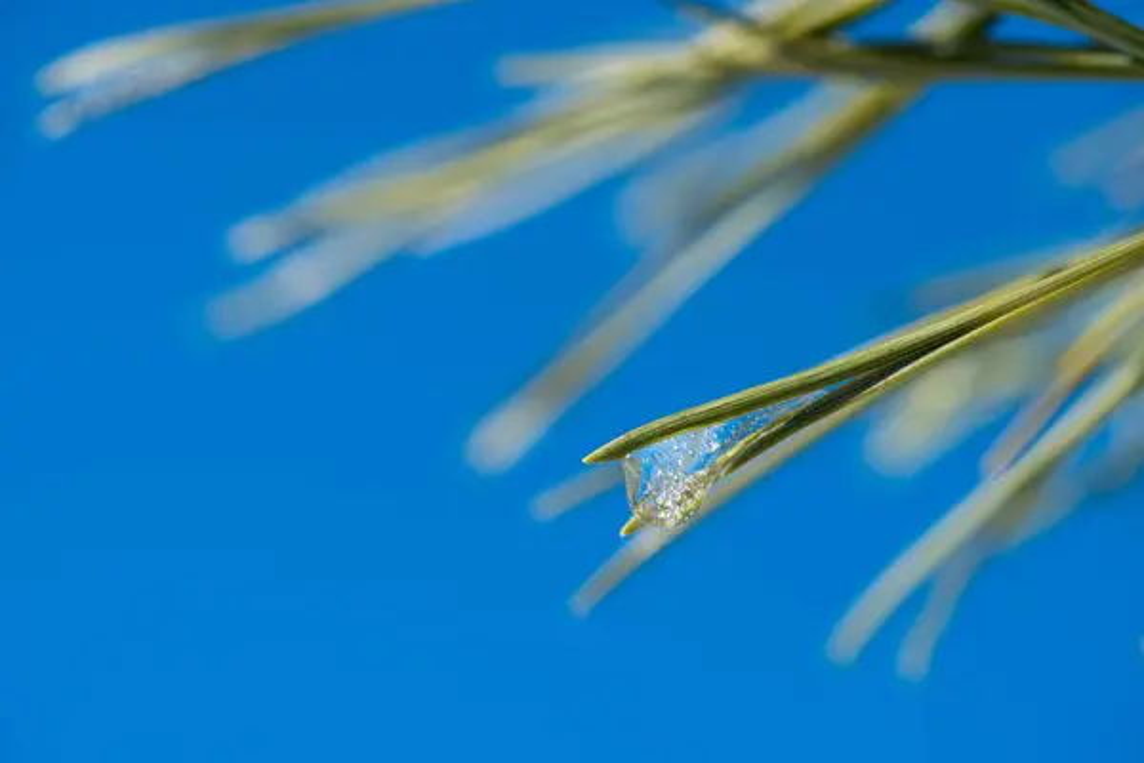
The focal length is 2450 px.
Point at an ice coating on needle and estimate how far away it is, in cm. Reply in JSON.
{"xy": [691, 464], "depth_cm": 12.0}
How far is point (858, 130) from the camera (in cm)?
15.0
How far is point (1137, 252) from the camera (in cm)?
11.6
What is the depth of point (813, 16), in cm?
13.8
